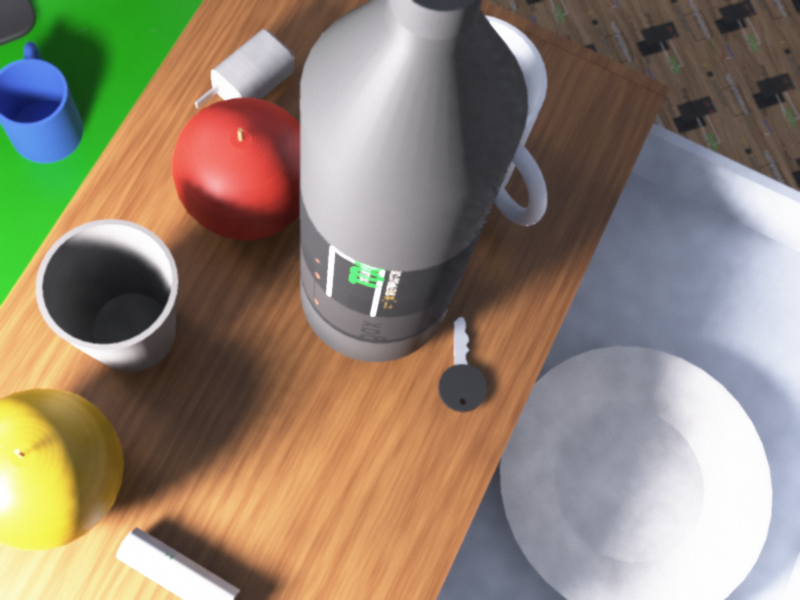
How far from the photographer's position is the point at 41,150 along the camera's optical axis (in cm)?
104.7

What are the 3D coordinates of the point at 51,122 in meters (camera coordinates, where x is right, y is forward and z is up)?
(-0.334, 1.008, 0.170)

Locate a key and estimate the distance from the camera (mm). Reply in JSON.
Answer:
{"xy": [461, 377], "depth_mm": 607}

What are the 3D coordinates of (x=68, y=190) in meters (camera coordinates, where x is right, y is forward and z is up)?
(-0.336, 1.066, 0.111)

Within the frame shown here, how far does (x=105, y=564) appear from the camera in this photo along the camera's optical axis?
0.561 m

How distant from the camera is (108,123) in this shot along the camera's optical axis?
3.588ft

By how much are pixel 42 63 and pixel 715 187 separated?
65.6 cm

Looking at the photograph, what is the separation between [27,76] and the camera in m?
1.043

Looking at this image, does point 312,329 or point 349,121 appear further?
point 312,329

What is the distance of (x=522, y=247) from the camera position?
640mm

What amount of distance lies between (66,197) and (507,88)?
77.9 centimetres

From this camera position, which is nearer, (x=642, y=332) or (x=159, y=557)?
(x=159, y=557)

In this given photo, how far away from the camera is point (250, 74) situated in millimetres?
633

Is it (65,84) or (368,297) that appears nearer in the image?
(368,297)

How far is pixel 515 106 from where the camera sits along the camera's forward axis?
1.285 ft

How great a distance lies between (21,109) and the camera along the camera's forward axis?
108.3cm

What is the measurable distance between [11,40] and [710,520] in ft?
2.808

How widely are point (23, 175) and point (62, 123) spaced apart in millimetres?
81

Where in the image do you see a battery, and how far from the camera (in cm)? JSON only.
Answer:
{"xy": [173, 569], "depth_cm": 54.6}
